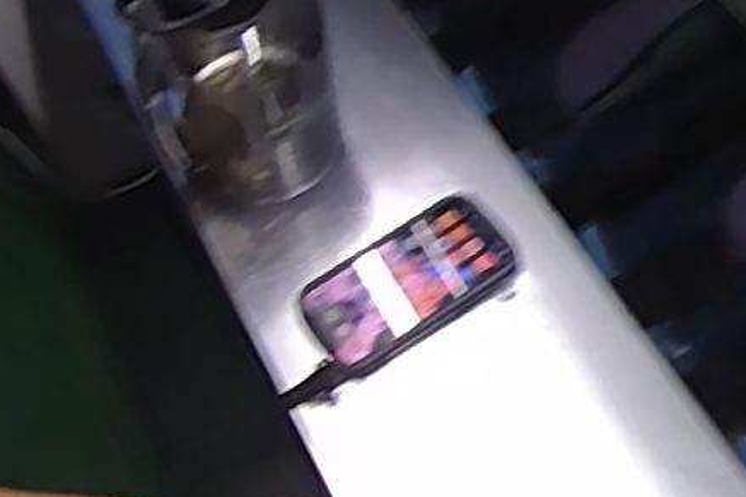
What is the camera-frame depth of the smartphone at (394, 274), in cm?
69.9
